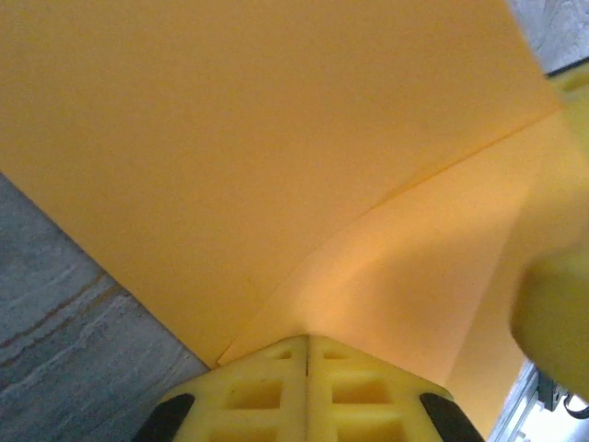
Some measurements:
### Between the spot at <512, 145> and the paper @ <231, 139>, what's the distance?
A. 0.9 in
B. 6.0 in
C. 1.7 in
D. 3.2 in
D.

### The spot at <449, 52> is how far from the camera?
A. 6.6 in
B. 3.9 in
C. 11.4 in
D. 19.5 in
B.

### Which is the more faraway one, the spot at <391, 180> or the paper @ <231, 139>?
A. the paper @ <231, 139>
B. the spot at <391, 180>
B.

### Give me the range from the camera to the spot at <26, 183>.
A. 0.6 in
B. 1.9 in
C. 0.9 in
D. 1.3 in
B.

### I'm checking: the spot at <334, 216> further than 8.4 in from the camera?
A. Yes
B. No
B.

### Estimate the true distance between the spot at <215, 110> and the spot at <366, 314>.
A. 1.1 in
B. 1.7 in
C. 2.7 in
C.

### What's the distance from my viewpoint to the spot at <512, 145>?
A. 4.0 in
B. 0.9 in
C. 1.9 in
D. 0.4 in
A.

